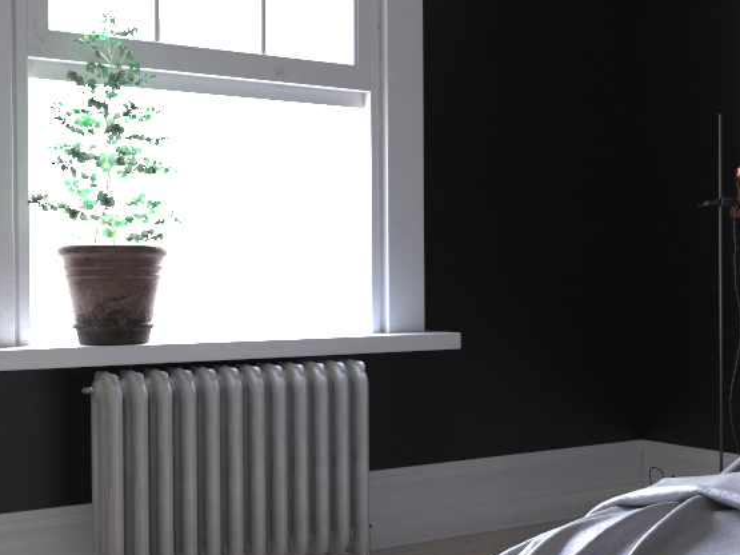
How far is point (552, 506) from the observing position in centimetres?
544

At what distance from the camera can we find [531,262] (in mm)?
5428

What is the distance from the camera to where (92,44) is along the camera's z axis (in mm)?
4137

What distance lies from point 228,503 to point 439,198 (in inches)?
65.1

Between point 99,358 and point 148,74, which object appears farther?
point 148,74

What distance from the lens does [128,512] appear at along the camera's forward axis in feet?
13.6

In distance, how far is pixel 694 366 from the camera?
5.49 meters

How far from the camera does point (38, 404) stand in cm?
428

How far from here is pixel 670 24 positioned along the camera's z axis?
5.63 m

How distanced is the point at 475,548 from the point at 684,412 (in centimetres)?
133

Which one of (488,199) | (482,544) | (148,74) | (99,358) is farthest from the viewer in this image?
(488,199)

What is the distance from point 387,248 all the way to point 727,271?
163cm

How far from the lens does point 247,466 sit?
4.38 metres

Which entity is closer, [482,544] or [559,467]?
[482,544]

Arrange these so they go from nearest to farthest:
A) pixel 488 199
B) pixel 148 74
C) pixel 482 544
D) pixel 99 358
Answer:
pixel 99 358
pixel 148 74
pixel 482 544
pixel 488 199

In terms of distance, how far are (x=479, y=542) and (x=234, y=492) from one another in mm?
1291

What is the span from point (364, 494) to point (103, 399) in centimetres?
106

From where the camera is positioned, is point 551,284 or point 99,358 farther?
point 551,284

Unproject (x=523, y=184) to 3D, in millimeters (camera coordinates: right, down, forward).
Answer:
(706, -426, 5407)

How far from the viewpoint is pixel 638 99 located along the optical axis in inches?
228

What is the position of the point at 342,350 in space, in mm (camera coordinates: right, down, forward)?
(-106, 280, 4568)

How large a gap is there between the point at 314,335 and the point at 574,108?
1.79 m

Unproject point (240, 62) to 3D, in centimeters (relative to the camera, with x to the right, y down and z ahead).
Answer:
(-49, -82, 456)
